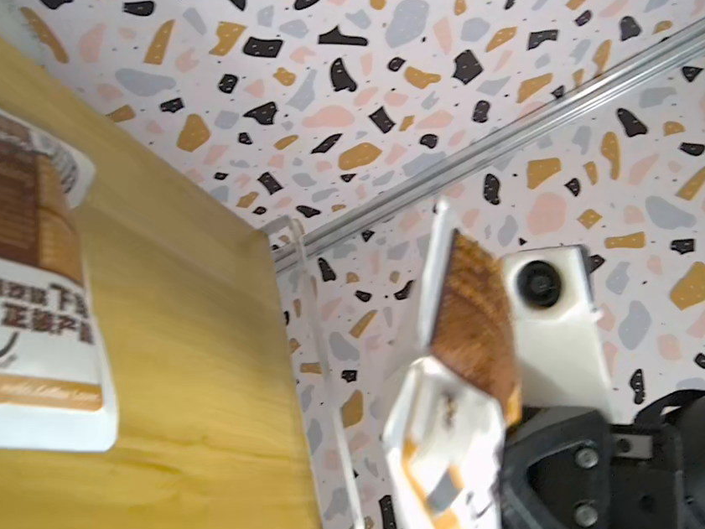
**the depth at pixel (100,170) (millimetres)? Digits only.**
263

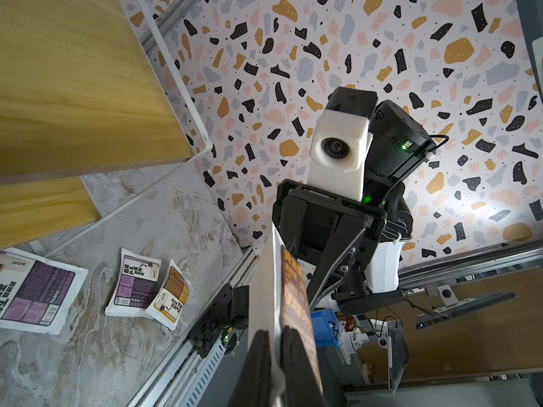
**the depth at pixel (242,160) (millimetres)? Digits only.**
810

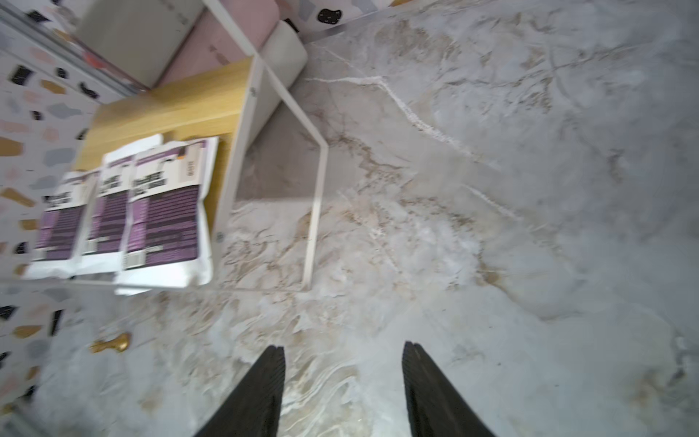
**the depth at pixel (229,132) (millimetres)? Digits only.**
212

